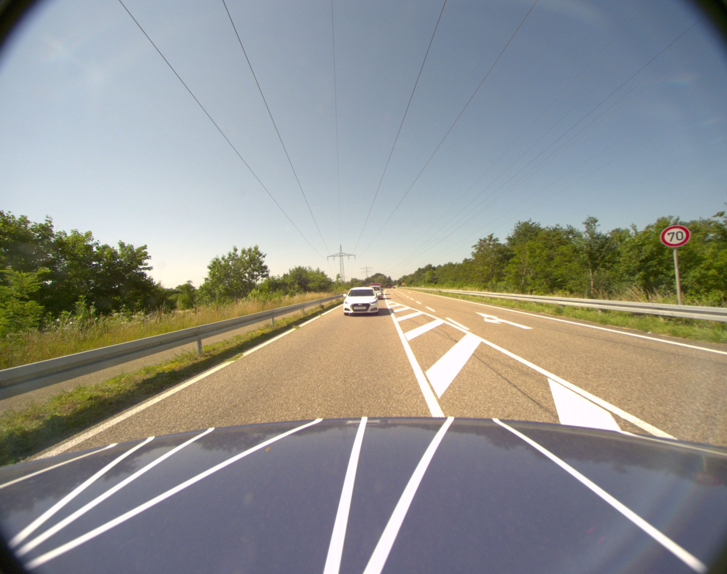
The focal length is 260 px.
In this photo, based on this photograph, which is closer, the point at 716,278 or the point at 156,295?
the point at 716,278

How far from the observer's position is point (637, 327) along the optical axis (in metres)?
7.40

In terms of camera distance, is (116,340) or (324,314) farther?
(324,314)

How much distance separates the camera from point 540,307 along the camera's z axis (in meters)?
12.3

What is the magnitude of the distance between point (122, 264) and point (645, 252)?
106 ft

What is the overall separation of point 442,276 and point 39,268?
70.7 m

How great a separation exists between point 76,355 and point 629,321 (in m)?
15.8

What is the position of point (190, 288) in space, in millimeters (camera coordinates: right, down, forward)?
(-44272, -284, 64706)

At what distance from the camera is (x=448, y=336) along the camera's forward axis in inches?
317

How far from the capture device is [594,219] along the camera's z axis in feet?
56.1

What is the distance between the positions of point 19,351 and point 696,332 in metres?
15.5

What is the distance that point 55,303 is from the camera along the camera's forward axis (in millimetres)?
14089

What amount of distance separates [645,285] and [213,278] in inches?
1371

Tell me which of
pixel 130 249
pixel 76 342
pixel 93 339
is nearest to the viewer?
pixel 76 342

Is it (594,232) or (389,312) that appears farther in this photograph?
(594,232)

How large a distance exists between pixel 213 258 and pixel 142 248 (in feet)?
40.4

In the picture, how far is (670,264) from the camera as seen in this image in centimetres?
1482

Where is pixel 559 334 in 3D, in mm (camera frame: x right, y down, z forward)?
(5903, 1354, 7756)

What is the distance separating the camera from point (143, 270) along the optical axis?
57.4ft

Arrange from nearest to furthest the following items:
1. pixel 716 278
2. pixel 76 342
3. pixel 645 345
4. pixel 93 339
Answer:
pixel 645 345 → pixel 76 342 → pixel 93 339 → pixel 716 278

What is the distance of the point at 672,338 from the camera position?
6.33 m

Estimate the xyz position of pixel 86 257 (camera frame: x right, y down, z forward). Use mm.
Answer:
(-15892, -1819, 14578)

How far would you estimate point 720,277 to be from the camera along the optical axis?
13.1 m
